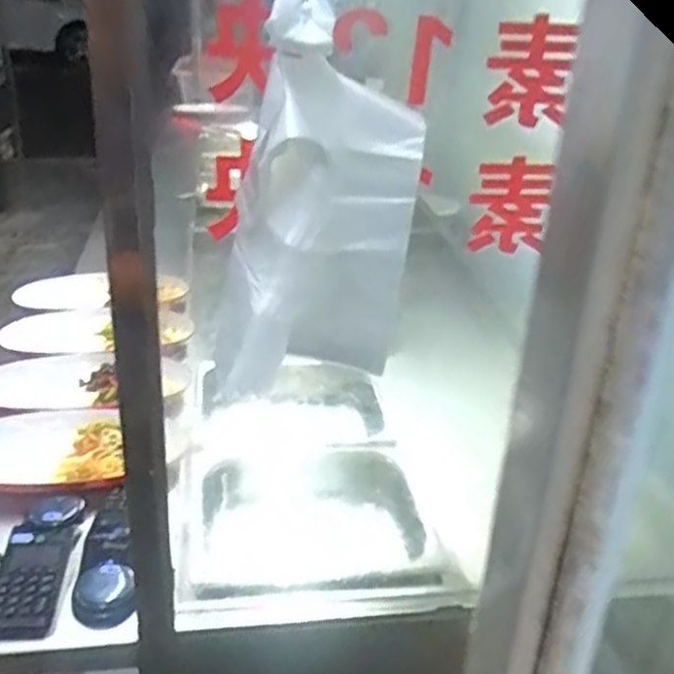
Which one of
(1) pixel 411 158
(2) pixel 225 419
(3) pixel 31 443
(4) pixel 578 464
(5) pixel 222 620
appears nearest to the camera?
(4) pixel 578 464

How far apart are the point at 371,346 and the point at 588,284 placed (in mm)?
444

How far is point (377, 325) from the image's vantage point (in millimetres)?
649

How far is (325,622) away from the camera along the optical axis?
87.6 centimetres

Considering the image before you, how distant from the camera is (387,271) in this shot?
62.4 centimetres

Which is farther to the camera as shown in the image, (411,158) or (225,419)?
(225,419)

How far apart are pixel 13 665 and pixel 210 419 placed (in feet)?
1.782

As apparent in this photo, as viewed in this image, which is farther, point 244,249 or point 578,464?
point 244,249

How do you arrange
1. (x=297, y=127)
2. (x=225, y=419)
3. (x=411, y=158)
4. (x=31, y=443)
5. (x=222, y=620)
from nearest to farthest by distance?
(x=297, y=127) < (x=411, y=158) < (x=222, y=620) < (x=31, y=443) < (x=225, y=419)

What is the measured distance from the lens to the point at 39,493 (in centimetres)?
100.8

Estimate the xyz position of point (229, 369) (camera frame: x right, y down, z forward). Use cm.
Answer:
(-8.5, 2.5, 59.0)

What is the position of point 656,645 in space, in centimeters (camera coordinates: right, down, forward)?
(48.7, 46.9, 114.8)

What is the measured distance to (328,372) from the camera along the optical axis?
1.341m

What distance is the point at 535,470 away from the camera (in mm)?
261

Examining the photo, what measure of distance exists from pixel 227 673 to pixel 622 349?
2.715ft

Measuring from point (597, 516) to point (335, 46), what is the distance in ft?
1.396

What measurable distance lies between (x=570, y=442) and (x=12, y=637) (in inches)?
30.38

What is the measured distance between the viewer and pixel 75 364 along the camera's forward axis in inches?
49.24

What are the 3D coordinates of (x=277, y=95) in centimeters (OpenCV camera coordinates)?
(-4.3, -17.6, 54.3)

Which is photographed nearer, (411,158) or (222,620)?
(411,158)

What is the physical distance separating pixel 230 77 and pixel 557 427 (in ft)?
1.421

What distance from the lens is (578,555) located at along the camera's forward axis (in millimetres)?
248

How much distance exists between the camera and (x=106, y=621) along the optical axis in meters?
0.842
